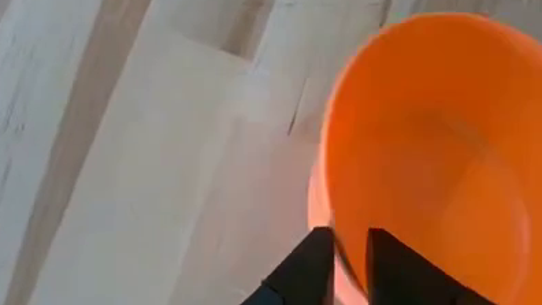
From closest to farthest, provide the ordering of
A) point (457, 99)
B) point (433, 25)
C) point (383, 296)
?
point (383, 296)
point (433, 25)
point (457, 99)

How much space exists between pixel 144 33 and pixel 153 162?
0.151 ft

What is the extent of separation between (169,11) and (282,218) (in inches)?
3.35

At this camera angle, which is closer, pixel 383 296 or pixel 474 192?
pixel 383 296

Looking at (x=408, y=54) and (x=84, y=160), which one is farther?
(x=84, y=160)

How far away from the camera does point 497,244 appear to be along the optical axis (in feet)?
0.499

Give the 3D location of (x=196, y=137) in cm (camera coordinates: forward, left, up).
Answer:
(16.1, 2.6, 0.5)

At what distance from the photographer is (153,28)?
16.5cm

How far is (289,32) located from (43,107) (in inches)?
3.53

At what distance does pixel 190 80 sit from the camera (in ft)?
0.538

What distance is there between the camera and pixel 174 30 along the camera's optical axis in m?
0.166

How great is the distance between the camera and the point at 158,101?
16.2cm

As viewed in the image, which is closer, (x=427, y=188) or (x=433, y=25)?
(x=433, y=25)

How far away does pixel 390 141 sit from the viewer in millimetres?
157

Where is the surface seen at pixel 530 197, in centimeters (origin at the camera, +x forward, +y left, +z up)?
(15.1, -9.4, -1.6)

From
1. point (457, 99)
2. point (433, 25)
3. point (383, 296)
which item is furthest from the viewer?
point (457, 99)

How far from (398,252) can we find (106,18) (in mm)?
131

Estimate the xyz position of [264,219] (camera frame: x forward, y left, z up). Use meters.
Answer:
(0.160, 0.002, -0.024)

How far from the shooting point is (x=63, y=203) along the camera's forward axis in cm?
15.3

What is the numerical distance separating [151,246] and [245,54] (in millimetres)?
77

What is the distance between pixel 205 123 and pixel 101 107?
1.38 inches

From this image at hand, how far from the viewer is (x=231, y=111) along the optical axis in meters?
0.164

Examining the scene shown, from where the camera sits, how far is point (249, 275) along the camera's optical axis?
15.6cm
